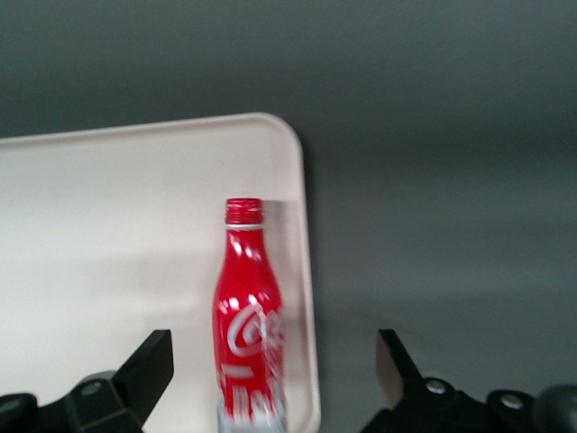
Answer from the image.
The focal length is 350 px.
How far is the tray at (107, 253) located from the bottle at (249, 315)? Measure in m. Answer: around 0.152 m
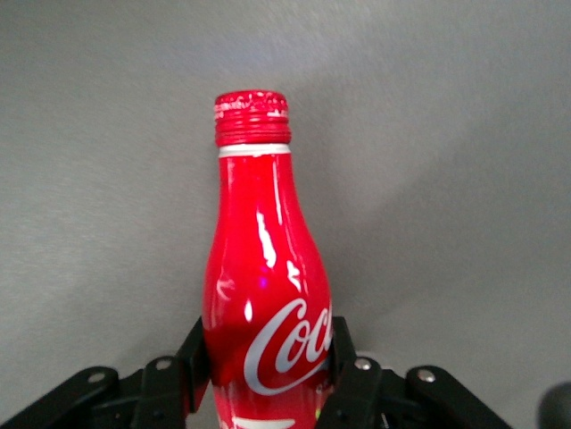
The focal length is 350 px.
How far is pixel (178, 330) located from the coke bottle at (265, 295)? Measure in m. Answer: around 0.077 m
